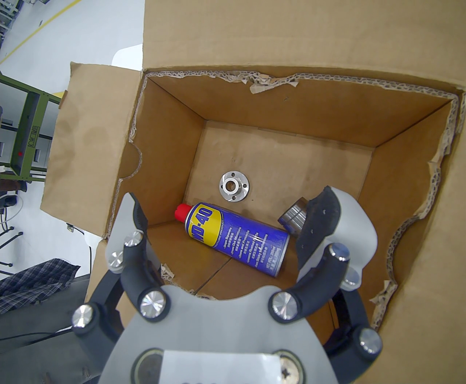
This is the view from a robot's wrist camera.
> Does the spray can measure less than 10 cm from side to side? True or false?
true
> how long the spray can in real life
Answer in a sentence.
At full length, the spray can measures close to 16.2 cm.
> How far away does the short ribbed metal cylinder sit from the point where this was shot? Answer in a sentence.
The short ribbed metal cylinder lies at roughly 24.1 cm from the camera.
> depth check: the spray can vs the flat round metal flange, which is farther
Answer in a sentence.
Out of the spray can and the flat round metal flange, the one further from the camera is the flat round metal flange.
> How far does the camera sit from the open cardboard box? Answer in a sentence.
Measured from the camera, the open cardboard box is 22.3 cm away.
